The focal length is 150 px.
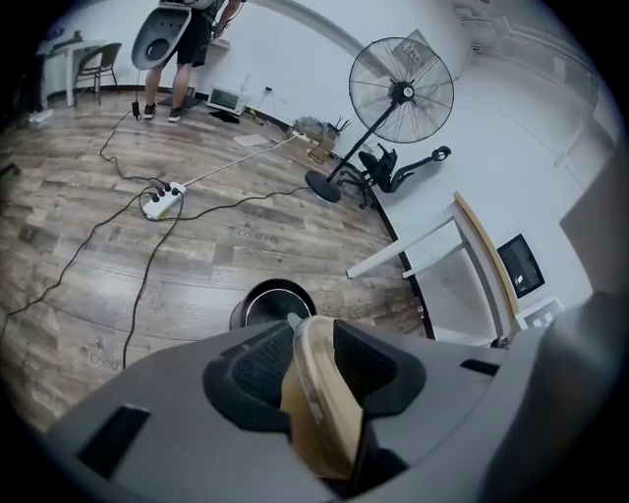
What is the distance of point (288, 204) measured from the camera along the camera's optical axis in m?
1.025

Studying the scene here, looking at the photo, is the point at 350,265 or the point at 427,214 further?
the point at 427,214

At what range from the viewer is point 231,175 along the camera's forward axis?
86.0 centimetres

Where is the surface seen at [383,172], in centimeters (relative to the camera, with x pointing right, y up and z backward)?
(79.5, 88.9, -153.4)

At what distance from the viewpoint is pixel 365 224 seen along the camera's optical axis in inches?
62.61

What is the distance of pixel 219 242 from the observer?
24.77 inches

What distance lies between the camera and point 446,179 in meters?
1.323

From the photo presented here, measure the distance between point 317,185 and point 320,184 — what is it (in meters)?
0.056

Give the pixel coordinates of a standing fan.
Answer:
(401, 90)

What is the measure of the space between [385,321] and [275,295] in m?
0.963

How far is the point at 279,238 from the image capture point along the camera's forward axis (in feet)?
2.738

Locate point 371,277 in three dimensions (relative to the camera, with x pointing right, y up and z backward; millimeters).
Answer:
(453, -228, -1157)

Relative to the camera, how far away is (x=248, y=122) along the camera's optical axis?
138.7 centimetres

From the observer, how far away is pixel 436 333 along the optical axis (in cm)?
119.8

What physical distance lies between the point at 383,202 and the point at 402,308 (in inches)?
59.31

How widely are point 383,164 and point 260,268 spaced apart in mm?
1690

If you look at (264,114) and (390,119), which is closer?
(390,119)

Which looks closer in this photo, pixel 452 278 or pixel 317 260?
pixel 317 260
